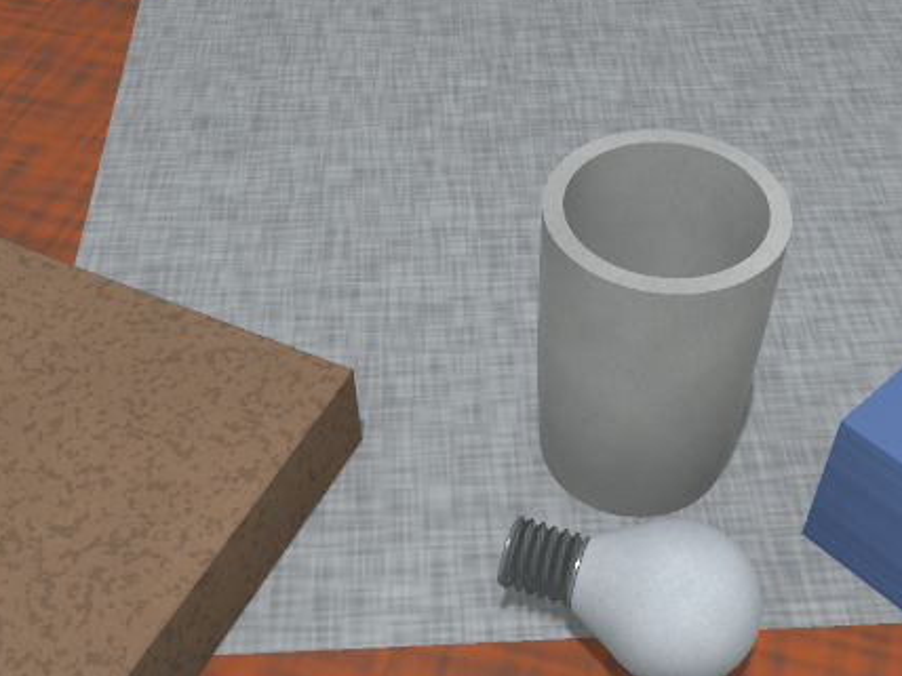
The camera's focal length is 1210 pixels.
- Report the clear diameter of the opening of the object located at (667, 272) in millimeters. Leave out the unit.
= 43
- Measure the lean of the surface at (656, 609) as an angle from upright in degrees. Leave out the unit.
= 49
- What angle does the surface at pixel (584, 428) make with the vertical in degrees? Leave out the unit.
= 2
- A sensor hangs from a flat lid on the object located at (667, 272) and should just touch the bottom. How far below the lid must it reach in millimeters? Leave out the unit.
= 76
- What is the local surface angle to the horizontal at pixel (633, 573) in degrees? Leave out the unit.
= 37
